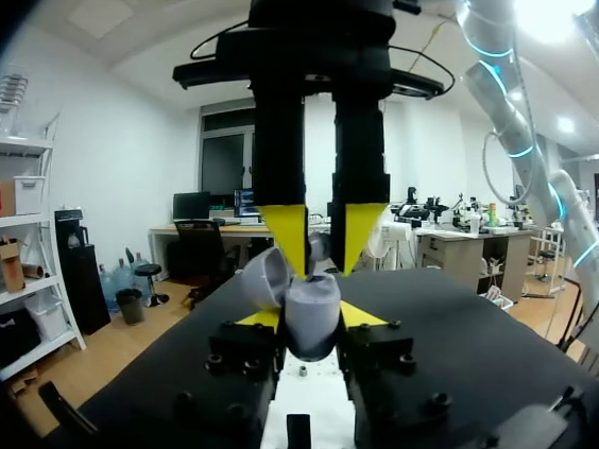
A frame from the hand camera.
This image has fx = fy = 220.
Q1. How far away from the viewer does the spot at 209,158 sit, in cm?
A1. 318

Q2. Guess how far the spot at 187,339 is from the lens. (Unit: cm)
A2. 32

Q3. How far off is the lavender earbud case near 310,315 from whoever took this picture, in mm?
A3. 88

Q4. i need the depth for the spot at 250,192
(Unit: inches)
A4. 101

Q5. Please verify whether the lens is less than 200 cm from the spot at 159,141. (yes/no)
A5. No.

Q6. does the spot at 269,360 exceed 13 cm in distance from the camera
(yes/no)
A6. No.

